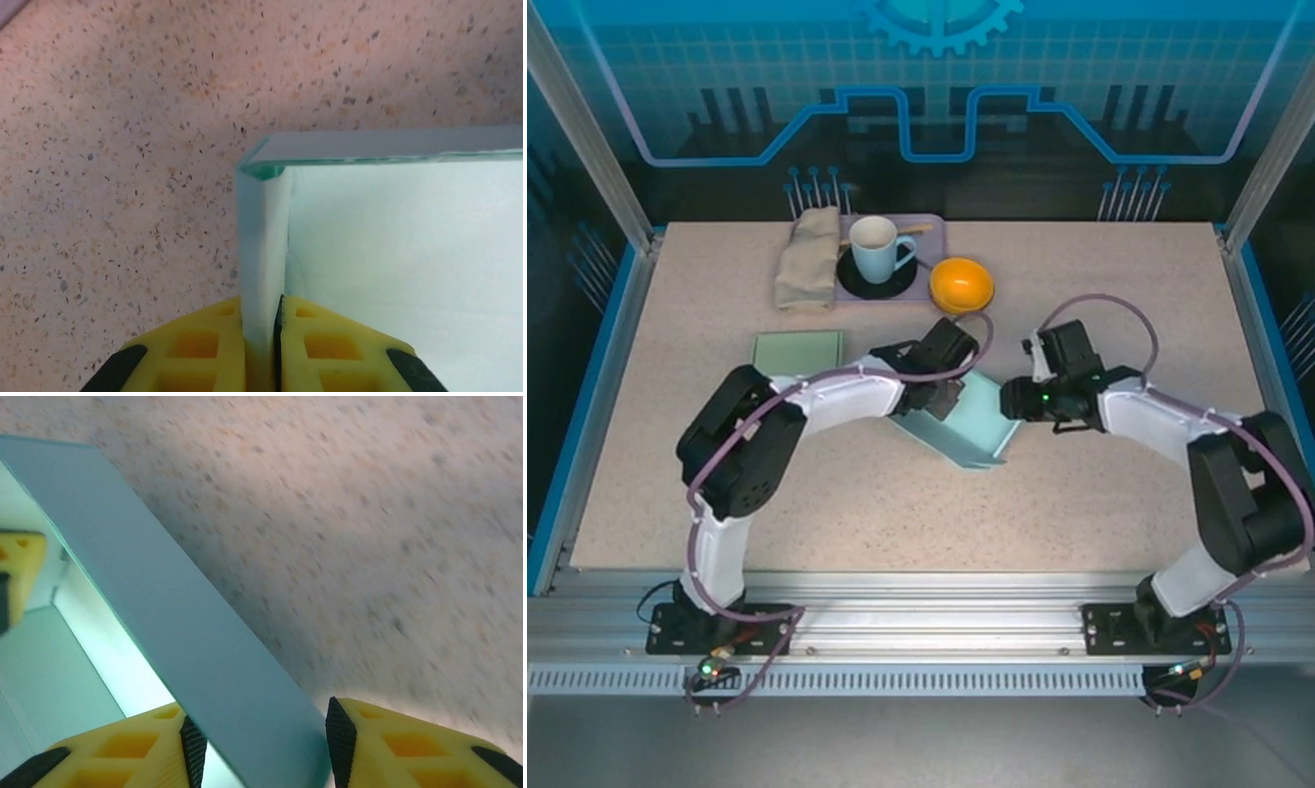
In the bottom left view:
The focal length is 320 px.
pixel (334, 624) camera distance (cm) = 14
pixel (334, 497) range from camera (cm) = 14
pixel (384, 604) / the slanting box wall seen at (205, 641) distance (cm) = 8
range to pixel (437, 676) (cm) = 12
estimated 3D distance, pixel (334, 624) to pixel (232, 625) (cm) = 5
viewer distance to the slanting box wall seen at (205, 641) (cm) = 9
